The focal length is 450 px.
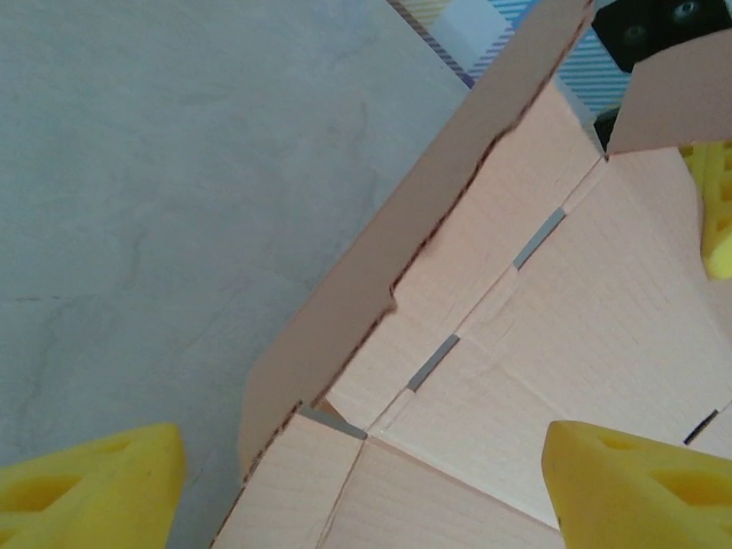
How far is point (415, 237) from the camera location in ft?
0.349

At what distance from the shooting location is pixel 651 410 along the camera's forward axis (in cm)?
18.2

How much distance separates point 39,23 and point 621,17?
1.106 ft

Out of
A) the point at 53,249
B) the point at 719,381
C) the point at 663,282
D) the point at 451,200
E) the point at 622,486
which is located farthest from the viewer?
the point at 53,249

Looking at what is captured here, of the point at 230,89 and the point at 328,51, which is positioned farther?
the point at 328,51

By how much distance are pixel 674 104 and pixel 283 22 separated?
16.86 inches

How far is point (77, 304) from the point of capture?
0.714ft

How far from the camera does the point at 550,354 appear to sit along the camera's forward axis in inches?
5.71

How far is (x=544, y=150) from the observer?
10.8 cm

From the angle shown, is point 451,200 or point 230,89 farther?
point 230,89

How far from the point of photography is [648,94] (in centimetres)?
12.3

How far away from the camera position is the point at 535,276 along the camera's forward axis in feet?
0.411

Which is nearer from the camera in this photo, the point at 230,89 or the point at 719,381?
the point at 719,381

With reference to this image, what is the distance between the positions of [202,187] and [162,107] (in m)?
0.069

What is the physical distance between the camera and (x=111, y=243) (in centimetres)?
24.2

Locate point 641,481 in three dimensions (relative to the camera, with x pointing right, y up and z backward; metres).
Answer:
(0.040, -0.030, -0.065)

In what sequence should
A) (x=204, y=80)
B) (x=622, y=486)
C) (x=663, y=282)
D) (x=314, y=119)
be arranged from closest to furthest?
(x=622, y=486), (x=663, y=282), (x=204, y=80), (x=314, y=119)

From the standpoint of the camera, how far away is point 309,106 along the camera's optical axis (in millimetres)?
404

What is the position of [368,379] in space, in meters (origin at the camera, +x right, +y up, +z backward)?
(0.001, -0.027, -0.114)

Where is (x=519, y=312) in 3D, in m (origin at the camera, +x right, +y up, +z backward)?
(0.044, -0.011, -0.129)

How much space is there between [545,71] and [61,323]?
22.5 centimetres

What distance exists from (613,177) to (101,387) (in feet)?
0.730

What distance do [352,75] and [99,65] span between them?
0.835 ft
